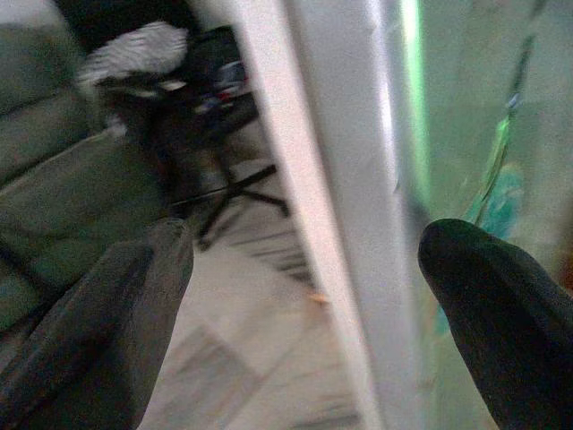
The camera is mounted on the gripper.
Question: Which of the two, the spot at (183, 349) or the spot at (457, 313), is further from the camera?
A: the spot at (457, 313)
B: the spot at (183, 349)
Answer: B

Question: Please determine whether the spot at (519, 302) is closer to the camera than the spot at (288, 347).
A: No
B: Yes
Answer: B

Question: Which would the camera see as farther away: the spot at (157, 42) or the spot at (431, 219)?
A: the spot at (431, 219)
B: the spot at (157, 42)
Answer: B

